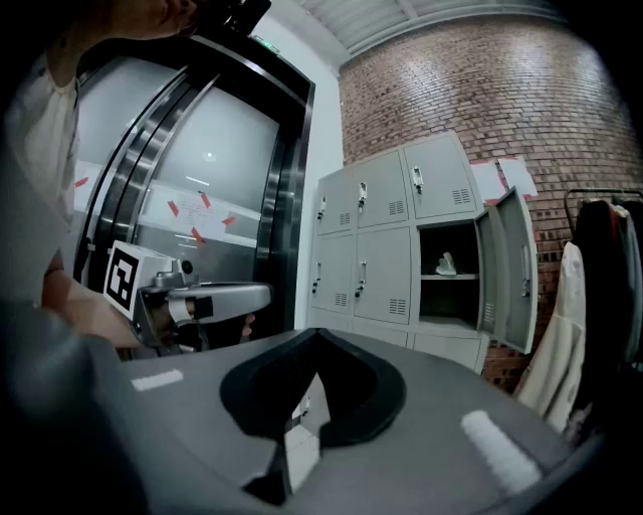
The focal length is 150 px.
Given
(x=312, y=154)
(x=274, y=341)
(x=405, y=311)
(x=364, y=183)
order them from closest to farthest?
(x=274, y=341)
(x=405, y=311)
(x=364, y=183)
(x=312, y=154)

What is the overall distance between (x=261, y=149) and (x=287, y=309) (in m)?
1.137

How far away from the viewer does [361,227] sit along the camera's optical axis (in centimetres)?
76.7

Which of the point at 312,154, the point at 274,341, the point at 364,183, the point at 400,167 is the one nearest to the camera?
the point at 274,341

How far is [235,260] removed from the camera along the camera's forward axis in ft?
2.650

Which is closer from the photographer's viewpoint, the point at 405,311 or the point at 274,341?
the point at 274,341

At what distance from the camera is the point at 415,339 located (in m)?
0.513

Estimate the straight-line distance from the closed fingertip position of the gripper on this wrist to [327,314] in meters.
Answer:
0.763

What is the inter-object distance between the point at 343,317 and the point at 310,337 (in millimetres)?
716

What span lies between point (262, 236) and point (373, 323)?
2.653 feet

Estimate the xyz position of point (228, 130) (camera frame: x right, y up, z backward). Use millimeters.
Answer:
(-639, 861, -765)

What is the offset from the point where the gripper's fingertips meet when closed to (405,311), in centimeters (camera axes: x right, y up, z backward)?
(35.6, -17.9, -46.0)

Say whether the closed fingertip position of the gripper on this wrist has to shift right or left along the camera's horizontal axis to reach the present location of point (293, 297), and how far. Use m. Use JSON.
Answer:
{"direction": "left", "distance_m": 0.152}

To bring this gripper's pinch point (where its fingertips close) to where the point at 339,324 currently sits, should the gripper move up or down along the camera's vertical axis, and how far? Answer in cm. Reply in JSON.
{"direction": "down", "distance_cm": 31.0}

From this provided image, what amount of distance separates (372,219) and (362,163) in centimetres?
38.1

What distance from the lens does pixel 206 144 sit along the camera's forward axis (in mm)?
672

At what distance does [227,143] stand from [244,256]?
77.1 cm

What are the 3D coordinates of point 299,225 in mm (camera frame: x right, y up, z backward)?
(-134, 183, -912)

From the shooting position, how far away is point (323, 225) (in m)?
0.942

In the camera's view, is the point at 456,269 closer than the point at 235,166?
Yes

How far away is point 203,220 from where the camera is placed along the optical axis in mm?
682

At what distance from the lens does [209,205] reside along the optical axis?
2.319 ft

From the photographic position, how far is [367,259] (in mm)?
719

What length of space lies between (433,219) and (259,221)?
0.958 metres

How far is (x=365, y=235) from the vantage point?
744mm

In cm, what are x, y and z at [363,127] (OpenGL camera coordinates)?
(44.9, 139.2, -132.5)
